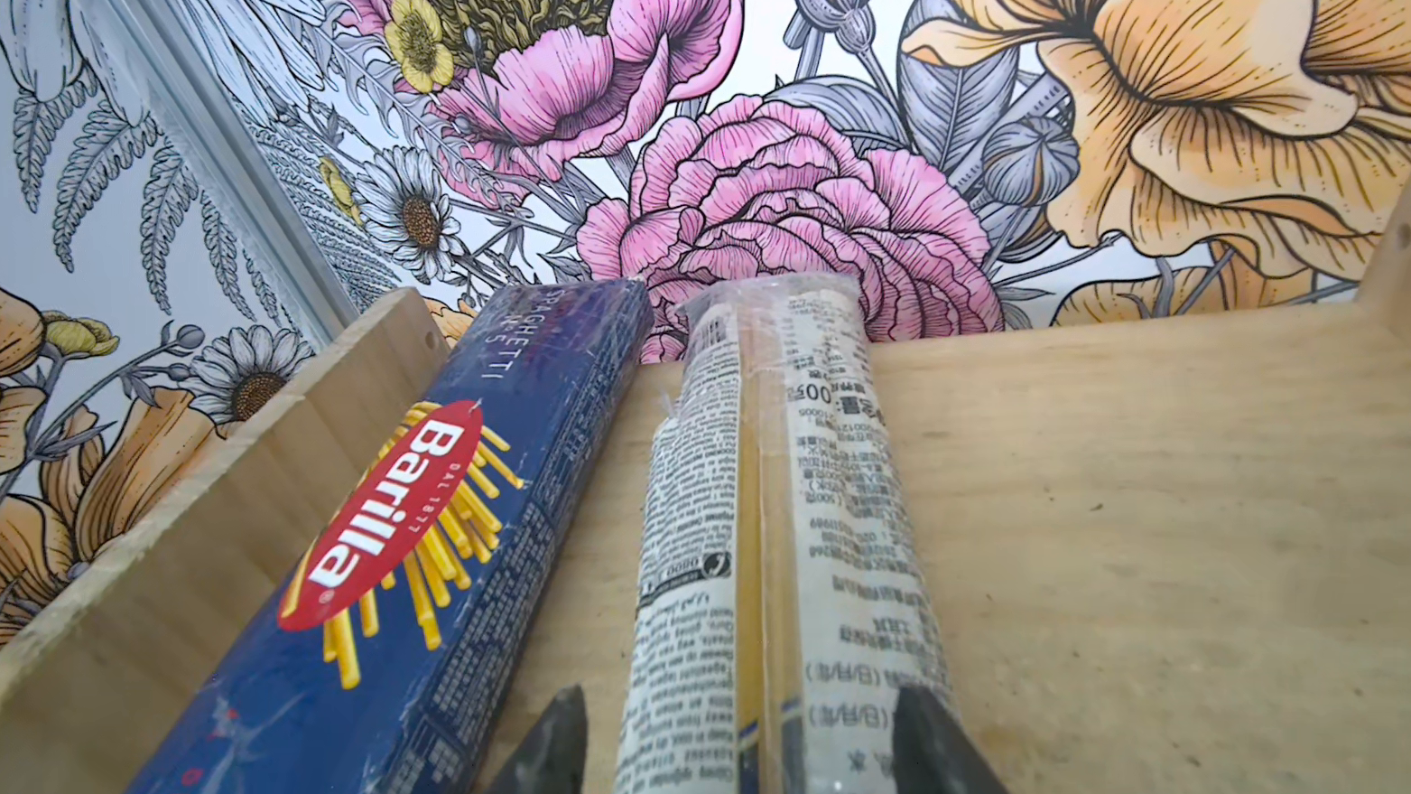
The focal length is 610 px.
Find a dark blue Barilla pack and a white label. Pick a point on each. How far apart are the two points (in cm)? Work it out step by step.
Dark blue Barilla pack: at (309, 772), depth ≈ 12.0 cm
White label: at (676, 779), depth ≈ 11.2 cm
Offset across the image ≈ 7.4 cm
Depth offset = 12.0 − 11.2 = 0.8 cm
Total distance = √(offset across the image² + depth offset²) = √(7.4² + 0.8²) = 7.4 cm
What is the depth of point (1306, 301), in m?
0.343
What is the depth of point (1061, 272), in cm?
38.2
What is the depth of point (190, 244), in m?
0.546
